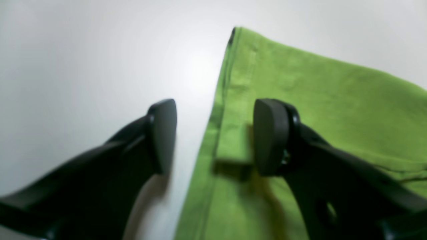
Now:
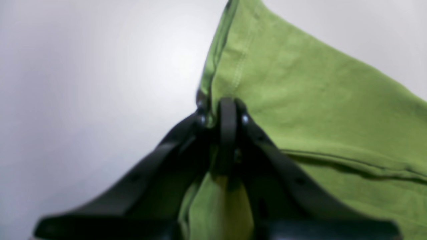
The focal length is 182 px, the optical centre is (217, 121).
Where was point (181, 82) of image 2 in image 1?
[196, 115]
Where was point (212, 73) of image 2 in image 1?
[222, 104]
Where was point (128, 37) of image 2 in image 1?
[151, 84]
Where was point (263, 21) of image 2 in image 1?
[262, 51]
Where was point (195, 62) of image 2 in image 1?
[207, 96]
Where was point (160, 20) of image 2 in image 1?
[175, 65]
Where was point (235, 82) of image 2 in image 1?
[242, 109]
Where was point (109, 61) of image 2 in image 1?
[138, 106]
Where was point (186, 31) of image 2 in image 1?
[197, 71]
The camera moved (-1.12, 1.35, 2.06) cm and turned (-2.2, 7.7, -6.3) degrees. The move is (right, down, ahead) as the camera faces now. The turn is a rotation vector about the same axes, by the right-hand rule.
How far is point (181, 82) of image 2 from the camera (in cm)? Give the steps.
Match in image 1: (196, 115)
Lens distortion: small
Without the rotation = (196, 115) rotated by (2.2, -7.7, 6.3) degrees = (172, 104)
Parallax in y = 104 - 82 = 22 px
Pixels from centre = 104 - 121 = -17 px
Depth = (focal length · move down - pixels from centre · move ahead) / parallax = (182 · 1.35 - (-17) · 2.06) / 22 = (245.7 - (-35.02)) / 22 = 280.72 / 22 = 12.8 cm
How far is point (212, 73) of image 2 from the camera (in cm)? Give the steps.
Match in image 1: (222, 104)
Lens distortion: small
Without the rotation = (222, 104) rotated by (2.2, -7.7, 6.3) degrees = (200, 96)
Parallax in y = 96 - 73 = 23 px
Pixels from centre = 96 - 121 = -25 px
Depth = (focal length · move down - pixels from centre · move ahead) / parallax = (182 · 1.35 - (-25) · 2.06) / 23 = (245.7 - (-51.5)) / 23 = 297.2 / 23 = 12.9 cm
